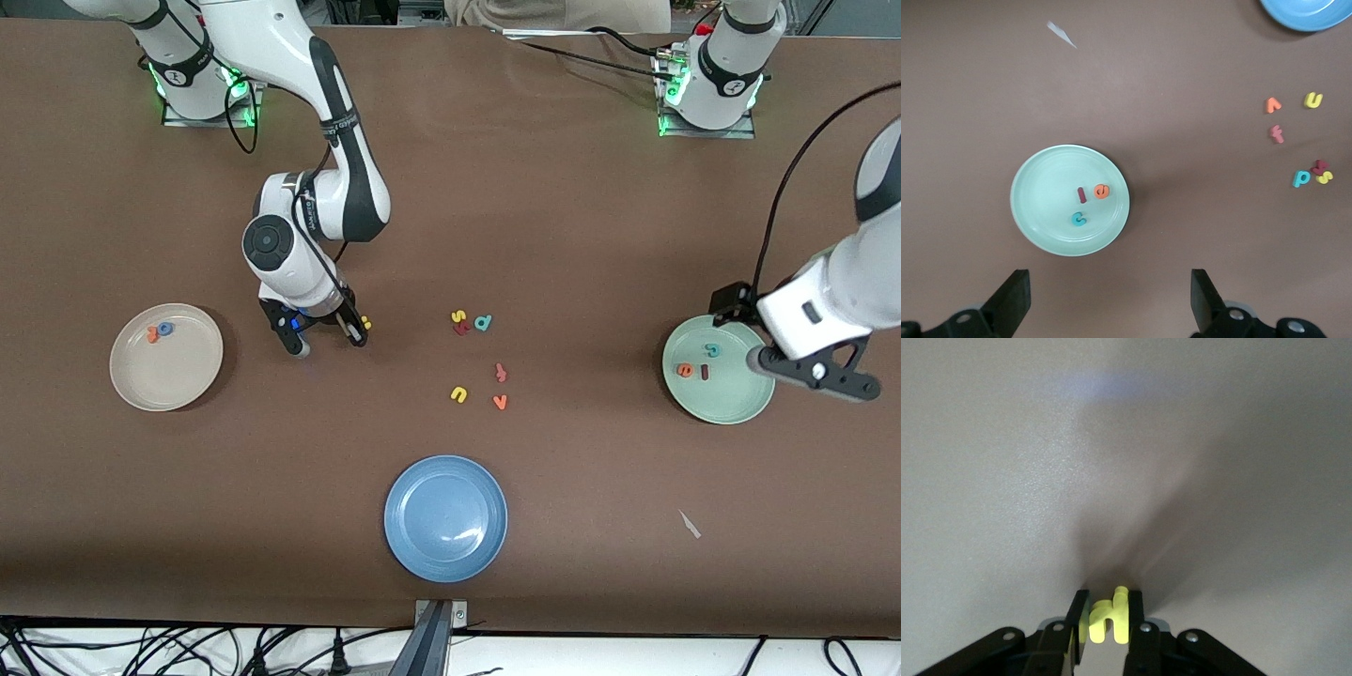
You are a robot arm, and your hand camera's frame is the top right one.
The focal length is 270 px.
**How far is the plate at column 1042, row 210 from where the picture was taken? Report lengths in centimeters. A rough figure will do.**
Somewhere near 47 centimeters.

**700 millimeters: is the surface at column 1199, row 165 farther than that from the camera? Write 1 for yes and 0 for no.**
0

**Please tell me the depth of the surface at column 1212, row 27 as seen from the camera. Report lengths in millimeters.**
Approximately 435 millimeters.

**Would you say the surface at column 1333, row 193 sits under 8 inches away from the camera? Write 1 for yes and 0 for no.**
0

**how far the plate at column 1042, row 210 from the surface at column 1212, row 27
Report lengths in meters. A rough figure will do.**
It comes to 0.41 meters.

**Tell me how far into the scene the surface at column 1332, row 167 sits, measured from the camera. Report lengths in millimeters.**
It's roughly 497 millimeters from the lens.

